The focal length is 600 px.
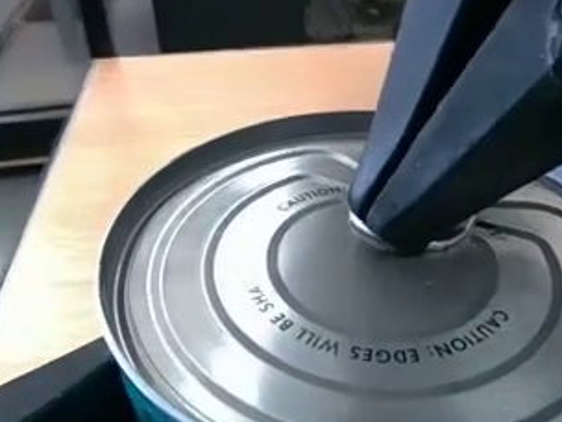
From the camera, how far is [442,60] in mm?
108

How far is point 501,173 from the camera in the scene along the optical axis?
99 mm

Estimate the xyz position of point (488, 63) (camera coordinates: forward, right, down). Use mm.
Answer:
(95, 33, -23)

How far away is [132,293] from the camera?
0.326 feet

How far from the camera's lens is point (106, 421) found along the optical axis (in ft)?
0.293

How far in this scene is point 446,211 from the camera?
0.105 meters

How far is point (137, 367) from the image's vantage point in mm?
86

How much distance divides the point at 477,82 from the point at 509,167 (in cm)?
1.5

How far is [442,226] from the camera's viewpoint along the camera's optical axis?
107 millimetres

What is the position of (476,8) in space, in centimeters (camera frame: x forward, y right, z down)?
(10.6, 3.5, -3.6)

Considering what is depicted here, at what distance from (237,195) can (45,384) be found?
52mm

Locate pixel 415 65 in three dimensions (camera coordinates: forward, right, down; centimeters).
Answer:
(11.1, 2.5, -2.7)

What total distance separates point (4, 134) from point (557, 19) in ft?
0.823

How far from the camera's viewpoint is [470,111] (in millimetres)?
95

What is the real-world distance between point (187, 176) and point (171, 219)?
0.012 m

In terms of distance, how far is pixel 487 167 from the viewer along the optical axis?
0.319 ft

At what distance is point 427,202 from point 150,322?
0.165 ft
